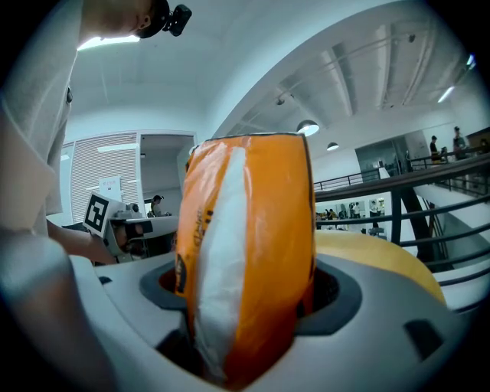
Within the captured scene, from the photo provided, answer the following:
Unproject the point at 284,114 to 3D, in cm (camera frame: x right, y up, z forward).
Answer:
(125.8, 255.8, 314.5)

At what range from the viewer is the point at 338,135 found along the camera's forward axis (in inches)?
150.04

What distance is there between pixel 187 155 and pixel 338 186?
19.108 ft

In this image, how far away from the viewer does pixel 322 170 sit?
4795 mm

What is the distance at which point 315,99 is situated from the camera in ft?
8.322

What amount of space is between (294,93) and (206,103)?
2264 mm

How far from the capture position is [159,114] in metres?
1.444

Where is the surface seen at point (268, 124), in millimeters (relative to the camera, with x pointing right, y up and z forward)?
(805, 2416, 3572)

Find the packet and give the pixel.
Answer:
(245, 229)

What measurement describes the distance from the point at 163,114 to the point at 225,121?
117.9cm

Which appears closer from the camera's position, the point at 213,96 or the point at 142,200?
the point at 142,200

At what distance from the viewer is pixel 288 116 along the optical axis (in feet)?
10.670

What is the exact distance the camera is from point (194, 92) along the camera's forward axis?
6.004 feet

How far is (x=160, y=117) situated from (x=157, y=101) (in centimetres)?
39.7

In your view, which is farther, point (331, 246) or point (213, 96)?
point (213, 96)

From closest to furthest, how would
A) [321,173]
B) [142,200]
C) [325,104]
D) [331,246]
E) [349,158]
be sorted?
[331,246] < [142,200] < [325,104] < [349,158] < [321,173]

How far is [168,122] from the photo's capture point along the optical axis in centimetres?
153.5

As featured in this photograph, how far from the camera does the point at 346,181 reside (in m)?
4.058
